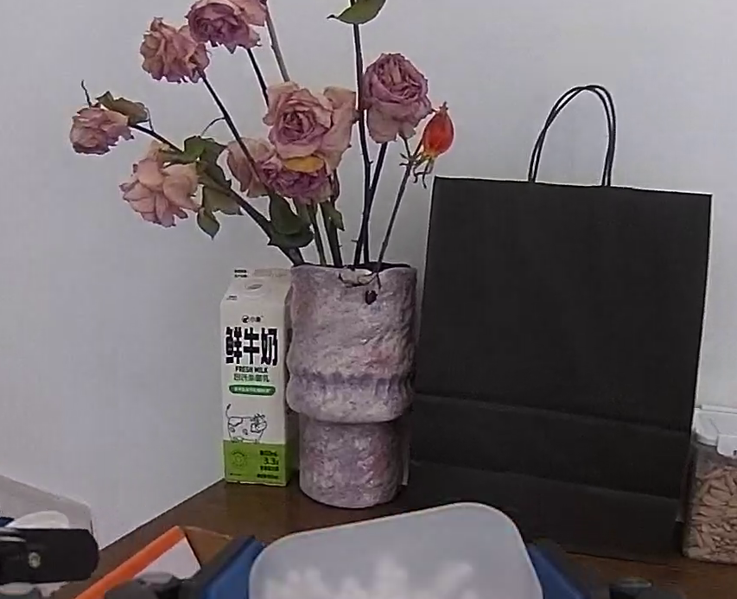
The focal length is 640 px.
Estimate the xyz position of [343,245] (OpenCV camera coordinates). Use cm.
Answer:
(-2.4, -5.2, 62.7)

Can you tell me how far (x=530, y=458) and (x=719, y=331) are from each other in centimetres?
24.1

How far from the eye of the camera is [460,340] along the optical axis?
57.9 cm

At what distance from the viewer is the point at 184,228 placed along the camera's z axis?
823mm

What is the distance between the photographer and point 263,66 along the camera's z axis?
2.481ft

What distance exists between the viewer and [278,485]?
2.253ft

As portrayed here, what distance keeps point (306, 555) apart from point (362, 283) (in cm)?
48.5

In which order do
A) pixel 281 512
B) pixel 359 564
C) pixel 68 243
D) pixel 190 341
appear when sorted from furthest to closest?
pixel 68 243 → pixel 190 341 → pixel 281 512 → pixel 359 564

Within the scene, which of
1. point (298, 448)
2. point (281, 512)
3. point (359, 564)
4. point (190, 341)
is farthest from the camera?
point (190, 341)

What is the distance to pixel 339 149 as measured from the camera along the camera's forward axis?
20.97 inches

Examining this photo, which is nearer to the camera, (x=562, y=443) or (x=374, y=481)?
(x=562, y=443)

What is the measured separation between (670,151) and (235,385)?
520 millimetres

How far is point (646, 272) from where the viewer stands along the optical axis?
50.8 cm

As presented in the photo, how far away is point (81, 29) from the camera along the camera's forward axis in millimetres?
890

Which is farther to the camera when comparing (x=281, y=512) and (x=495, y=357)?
(x=281, y=512)

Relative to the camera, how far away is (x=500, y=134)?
0.658 meters

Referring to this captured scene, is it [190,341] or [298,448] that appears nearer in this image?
[298,448]

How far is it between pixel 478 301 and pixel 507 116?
0.219m

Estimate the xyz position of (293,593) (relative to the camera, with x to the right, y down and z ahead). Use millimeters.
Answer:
(-15, 55, 112)

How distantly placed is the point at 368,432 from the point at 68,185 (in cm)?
62.3

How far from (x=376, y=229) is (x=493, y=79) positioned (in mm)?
209

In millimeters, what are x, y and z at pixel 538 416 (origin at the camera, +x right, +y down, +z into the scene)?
(151, 102, 551)

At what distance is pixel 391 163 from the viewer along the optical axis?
651 mm
